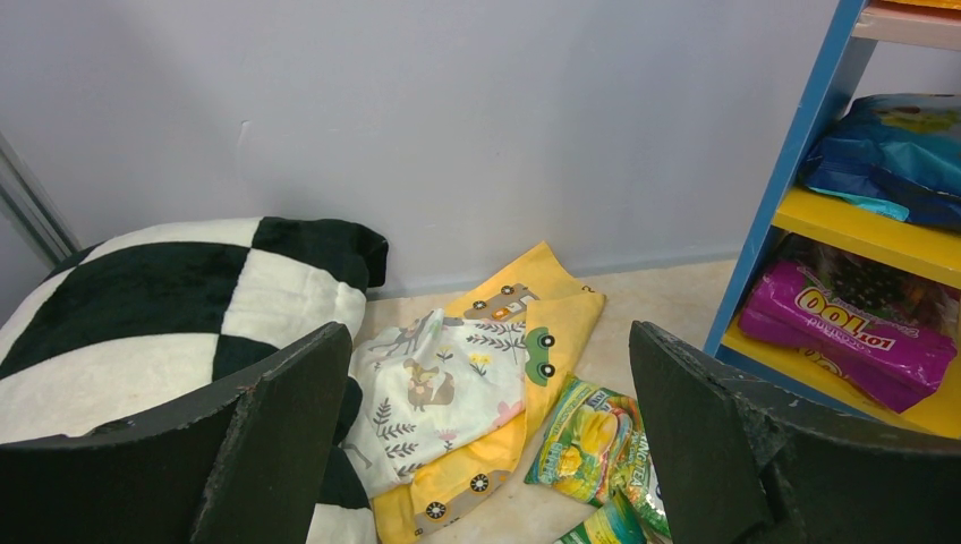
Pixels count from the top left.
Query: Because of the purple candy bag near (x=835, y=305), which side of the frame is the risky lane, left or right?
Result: Right.
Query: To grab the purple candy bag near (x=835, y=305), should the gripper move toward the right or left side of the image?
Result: Right.
